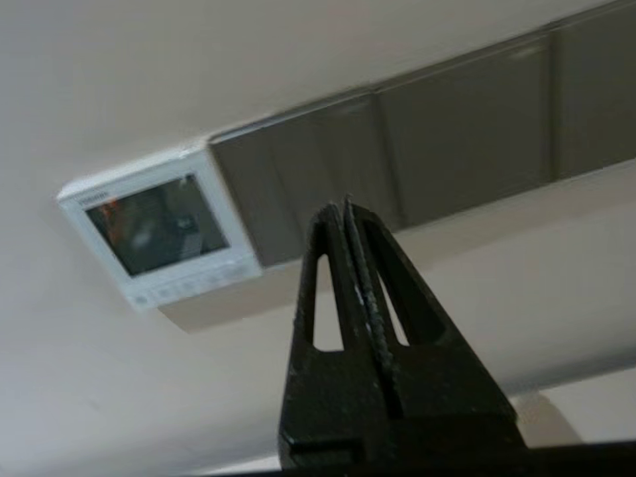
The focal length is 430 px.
Prompt: Less than 400 millimetres between the lens and the panel seen at x=159, y=226? (Y/N)
Response: Y.

Prompt: Less than 590 millimetres between the lens and the buttons seen at x=189, y=286? (Y/N)
Response: Y.

Prompt: Less than 600 millimetres between the lens and the point at x=562, y=196? (Y/N)
Response: Y.

Prompt: Less than 700 millimetres between the lens and the point at x=170, y=440? (Y/N)
Response: Y.

Prompt: Less than 400 millimetres between the lens and the point at x=497, y=157? (Y/N)
Response: Y.

Prompt: Less than 400 millimetres between the lens and the point at x=23, y=319? (Y/N)
Response: Y.

